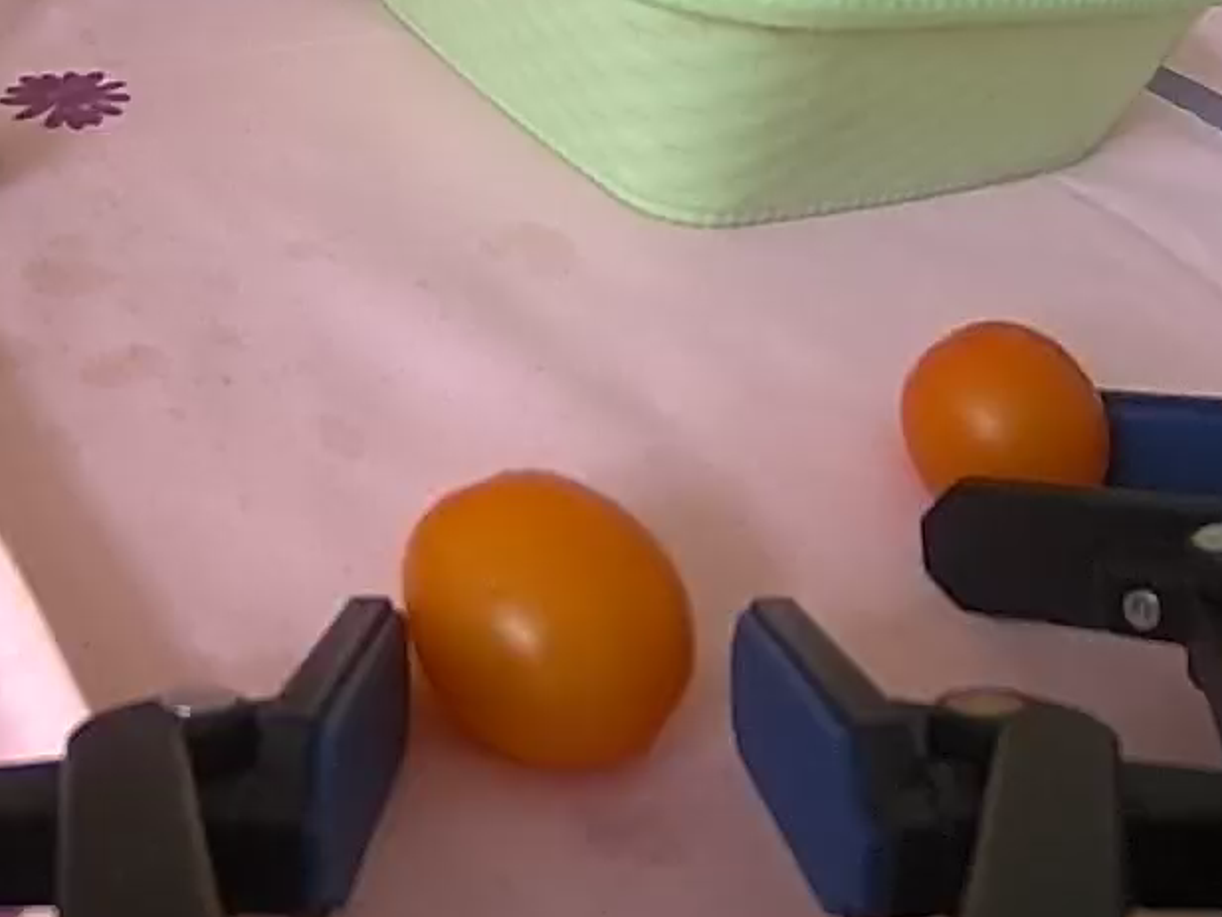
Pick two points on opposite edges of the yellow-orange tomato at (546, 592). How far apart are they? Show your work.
Actual size ≈ 3.2 cm
Edge pixels: (546, 474), (546, 771)
Size in the image = 771 - 474 = 297 px
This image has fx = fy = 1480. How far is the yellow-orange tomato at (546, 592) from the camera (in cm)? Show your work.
Depth = focal length × actual size / size in the image = 1480 × 3.2 / 297 = 15.9 cm
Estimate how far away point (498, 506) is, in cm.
15.9
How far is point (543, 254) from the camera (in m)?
0.250
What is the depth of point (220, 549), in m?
0.180
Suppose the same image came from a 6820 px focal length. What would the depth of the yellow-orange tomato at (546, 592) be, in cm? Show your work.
Depth = focal length × actual size / size in the image = 6820 × 3.2 / 297 = 73.5 cm
